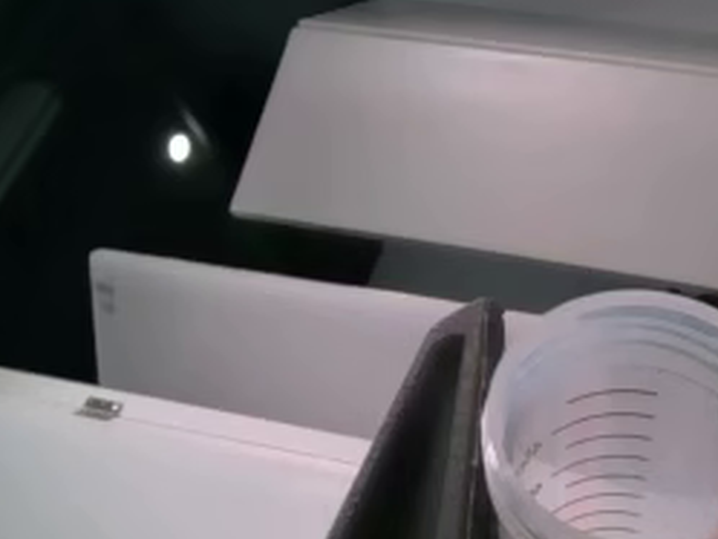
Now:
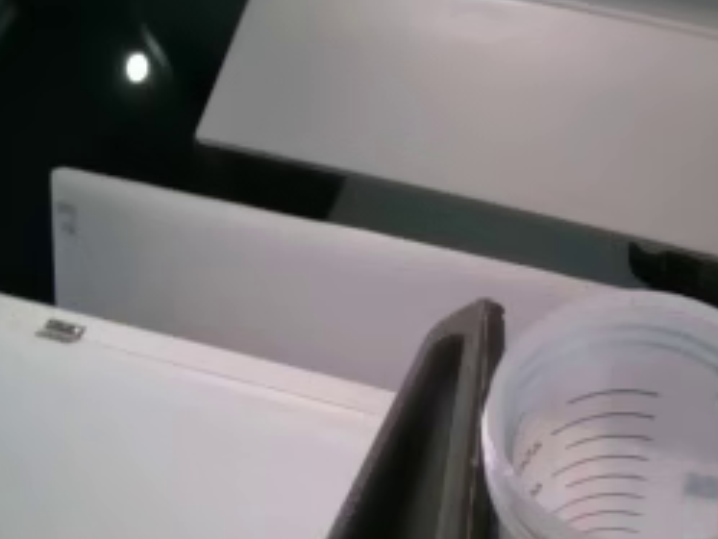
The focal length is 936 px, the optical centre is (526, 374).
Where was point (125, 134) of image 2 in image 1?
[167, 212]
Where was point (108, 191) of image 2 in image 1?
[144, 269]
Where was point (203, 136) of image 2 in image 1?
[237, 210]
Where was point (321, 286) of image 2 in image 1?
[353, 350]
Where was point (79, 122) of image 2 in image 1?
[125, 204]
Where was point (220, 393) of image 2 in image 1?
[255, 462]
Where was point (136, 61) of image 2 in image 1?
[178, 142]
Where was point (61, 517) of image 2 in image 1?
out of view
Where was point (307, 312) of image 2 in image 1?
[341, 376]
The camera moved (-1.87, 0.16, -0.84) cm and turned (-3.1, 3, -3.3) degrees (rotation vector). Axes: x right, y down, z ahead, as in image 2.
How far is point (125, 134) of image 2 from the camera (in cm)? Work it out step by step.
Same point in image 1: (167, 212)
Lens distortion: small
With the camera's turn undone = (167, 212) rotated by (3.1, -3, 3.3) degrees = (117, 133)
Shift in x = 117 - 125 = -8 px, too small to triangulate
Depth: about 346.7 cm
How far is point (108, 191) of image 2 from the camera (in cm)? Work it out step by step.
Same point in image 1: (144, 269)
Lens distortion: small
With the camera's turn undone = (144, 269) rotated by (3.1, -3, 3.3) degrees = (90, 190)
Shift in x = 90 - 108 = -18 px
Pixels from centre = 90 - 526 = -436 px
Depth = (focal length * move right - pixels from centre * move ahead) / shift = (936 * (-1.87) - (-436) * (-0.84)) / (-18) = (-1750.32 - 366.24) / (-18) = -2116.56 / (-18) = 117.6 cm
